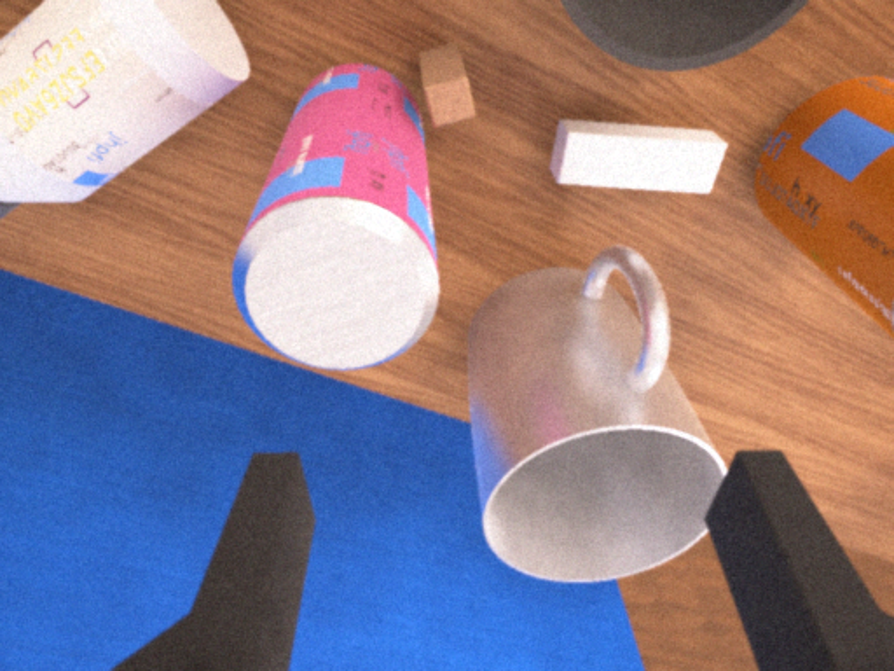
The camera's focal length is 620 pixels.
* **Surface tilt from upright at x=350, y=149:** 0 deg
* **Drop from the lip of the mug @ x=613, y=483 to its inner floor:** 11.3 centimetres
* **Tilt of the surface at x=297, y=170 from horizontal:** 90 deg
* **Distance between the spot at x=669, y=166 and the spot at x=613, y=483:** 15.3 centimetres
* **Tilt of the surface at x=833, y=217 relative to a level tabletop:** 90 deg
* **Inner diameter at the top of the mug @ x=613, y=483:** 9.5 centimetres
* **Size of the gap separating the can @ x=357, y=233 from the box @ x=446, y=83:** 0.7 centimetres
